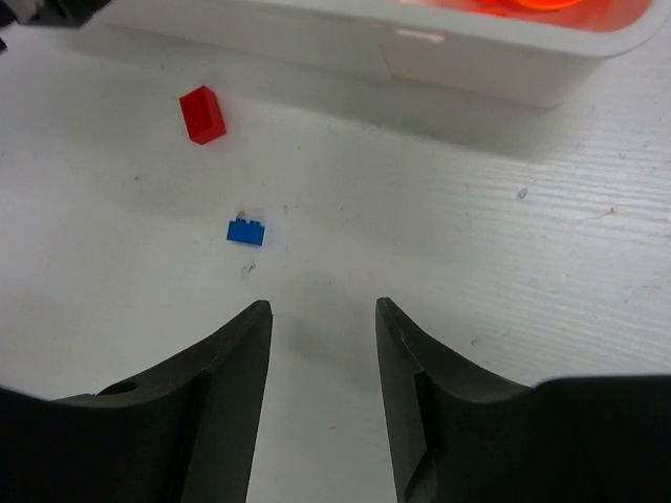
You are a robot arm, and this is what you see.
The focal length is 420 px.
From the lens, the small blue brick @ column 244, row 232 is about 20 cm away.
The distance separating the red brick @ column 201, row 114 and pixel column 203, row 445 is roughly 17 cm.
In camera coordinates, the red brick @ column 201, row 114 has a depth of 20 cm.
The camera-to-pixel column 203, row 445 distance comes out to 8 cm.
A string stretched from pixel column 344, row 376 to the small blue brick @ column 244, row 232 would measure 8 cm.
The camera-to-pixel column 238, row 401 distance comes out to 10 cm.
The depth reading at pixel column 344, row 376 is 19 cm.
